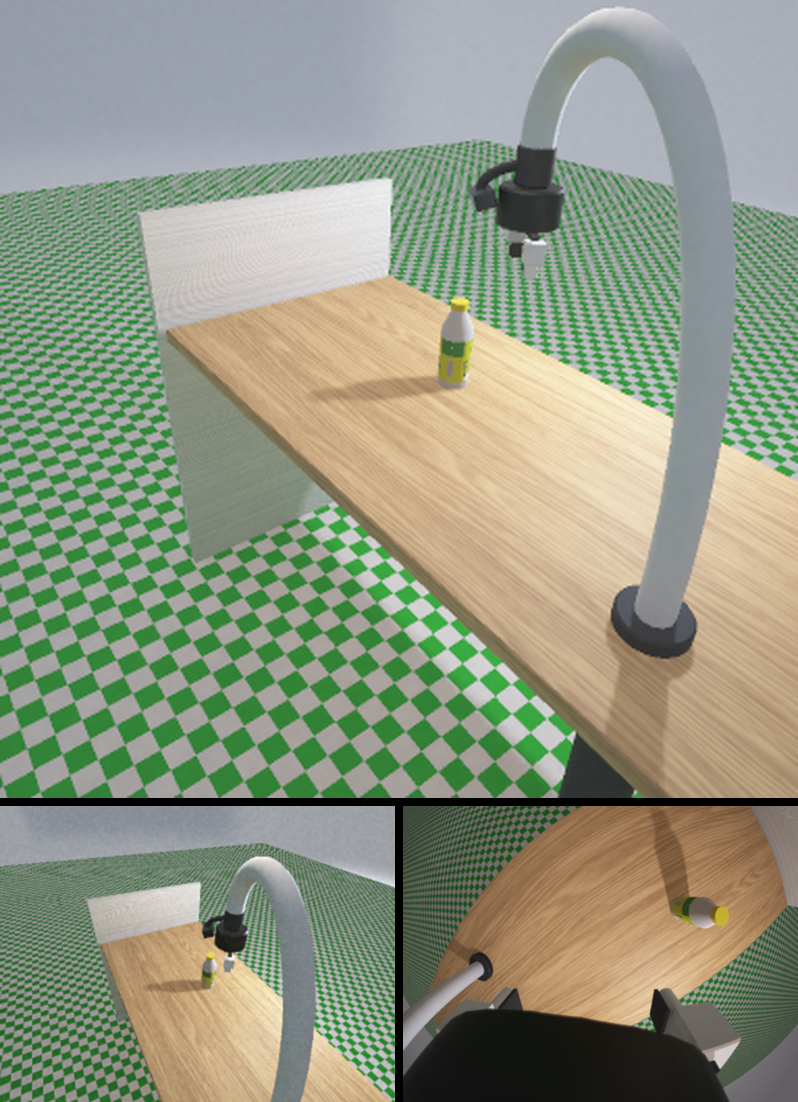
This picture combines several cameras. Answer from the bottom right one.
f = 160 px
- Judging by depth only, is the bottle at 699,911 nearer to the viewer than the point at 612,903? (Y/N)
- Y
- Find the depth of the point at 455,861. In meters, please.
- About 0.843 meters from the camera.
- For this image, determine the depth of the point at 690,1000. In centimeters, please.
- About 119.3 centimeters from the camera.
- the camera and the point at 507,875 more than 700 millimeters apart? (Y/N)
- N
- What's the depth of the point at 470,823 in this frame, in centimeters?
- I'd say 73.7 centimeters.
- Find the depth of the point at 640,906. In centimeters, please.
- Depth: 34.7 centimeters.
